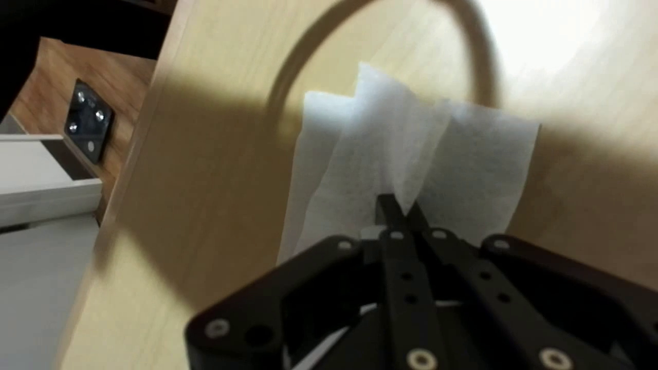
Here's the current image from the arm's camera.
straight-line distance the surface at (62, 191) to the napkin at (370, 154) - 68.6 in.
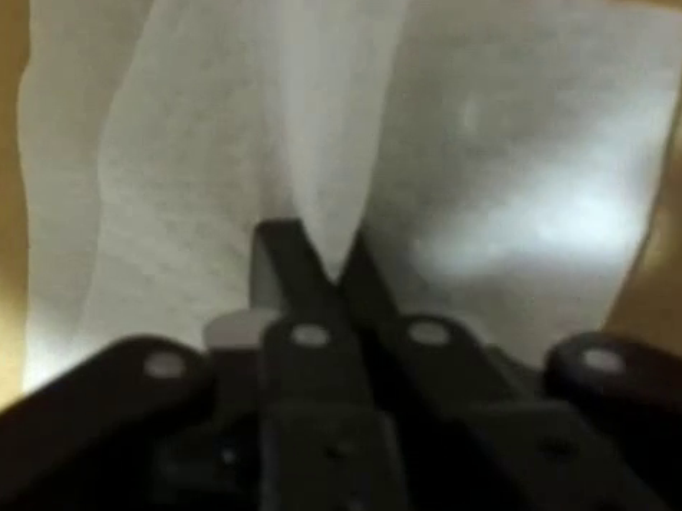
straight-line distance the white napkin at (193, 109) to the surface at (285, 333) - 2.5 in.
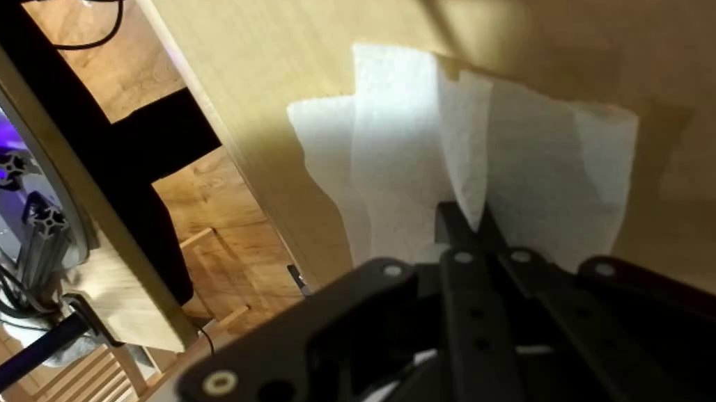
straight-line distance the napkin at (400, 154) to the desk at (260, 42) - 2.8 in.
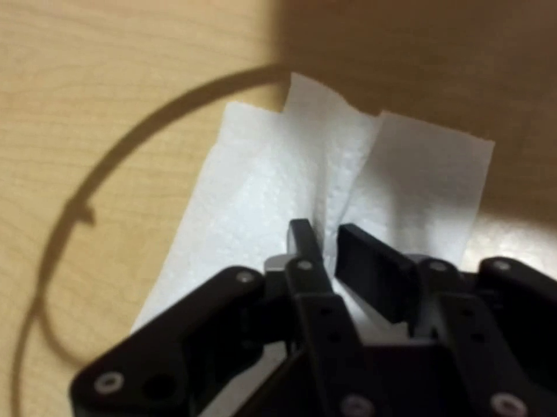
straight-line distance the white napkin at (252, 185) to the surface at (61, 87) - 5.3 in.
